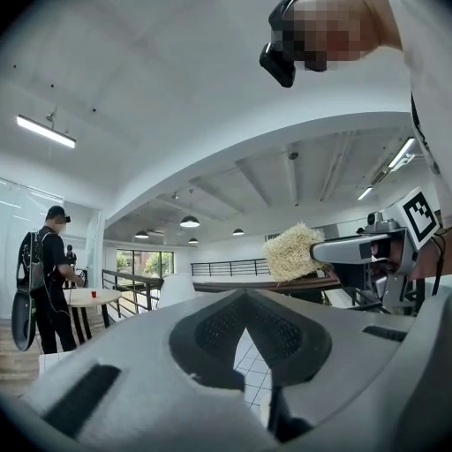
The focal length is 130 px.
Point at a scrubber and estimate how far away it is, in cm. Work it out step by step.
Position in the image: (295, 251)
Edge pixels: (267, 262), (324, 240)
Size in the image = sqrt((324 - 267)^2 + (262 - 240)^2) = 61 px
Real size: about 8.9 cm
Depth = focal length * real size / size in the image = 130 * 8.9 / 61 = 19.0 cm
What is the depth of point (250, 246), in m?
6.669
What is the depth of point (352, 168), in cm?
352.9
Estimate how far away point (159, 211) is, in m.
5.282
